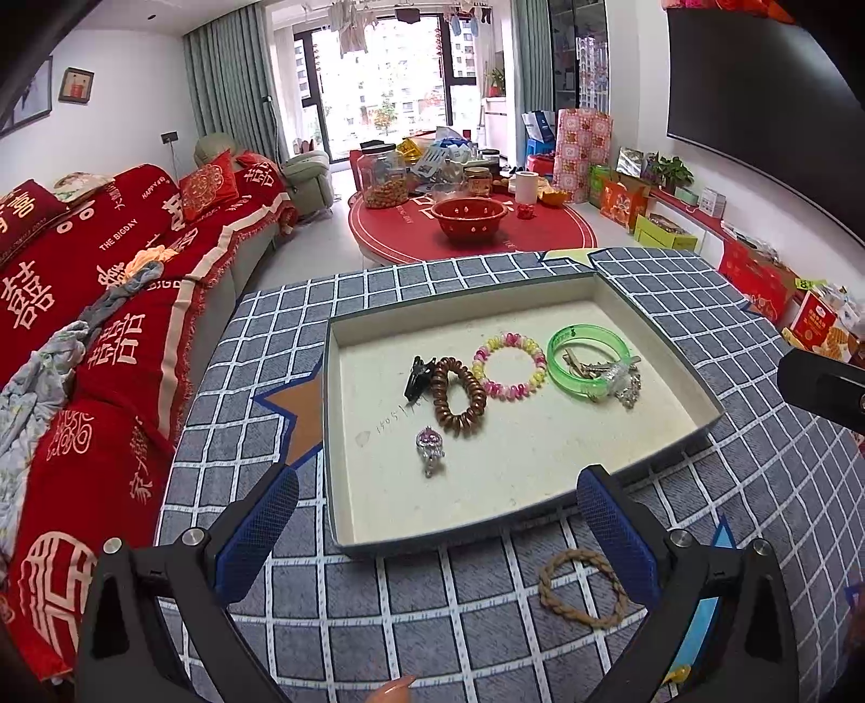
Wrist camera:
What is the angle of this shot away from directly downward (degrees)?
48°

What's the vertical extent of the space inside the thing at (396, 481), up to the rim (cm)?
2.8 cm

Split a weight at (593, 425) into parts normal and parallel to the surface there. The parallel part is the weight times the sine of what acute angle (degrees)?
1°

